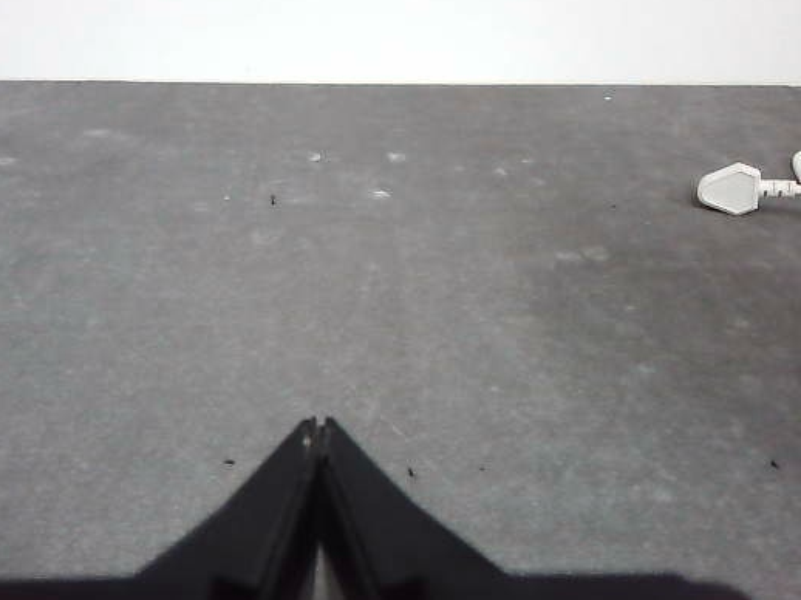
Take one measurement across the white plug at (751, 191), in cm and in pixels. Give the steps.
True size ≈ 2.9 cm
Edge pixels: (747, 165), (755, 210)
Size in pixels = sqrt((755 - 747)^2 + (210 - 165)^2) = 46 px
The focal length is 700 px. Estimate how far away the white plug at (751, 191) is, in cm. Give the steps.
Distance = focal length * true size / size in pixels = 700 * 2.9 / 46 = 44.1 cm
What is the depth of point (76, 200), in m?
0.474
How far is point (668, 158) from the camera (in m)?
0.545
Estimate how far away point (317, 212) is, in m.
0.464
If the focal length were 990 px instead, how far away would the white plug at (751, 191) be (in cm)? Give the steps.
Distance = focal length * true size / size in pixels = 990 * 2.9 / 46 = 62.4 cm
